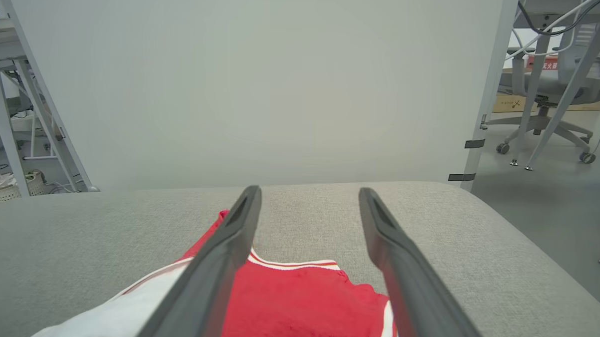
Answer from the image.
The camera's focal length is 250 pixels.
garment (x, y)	<301, 312>
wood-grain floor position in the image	Not in view.
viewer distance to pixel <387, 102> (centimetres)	59
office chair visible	Yes.
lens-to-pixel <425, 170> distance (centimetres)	65
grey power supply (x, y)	Grey power supply not visible.
